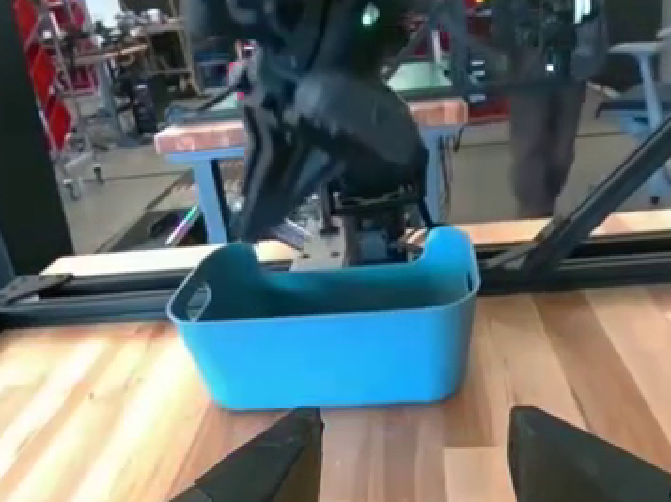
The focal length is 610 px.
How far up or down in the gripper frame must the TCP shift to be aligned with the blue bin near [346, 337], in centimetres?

Move the gripper 7.6 cm down.

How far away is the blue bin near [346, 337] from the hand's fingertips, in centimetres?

26.4 cm from the fingertips.

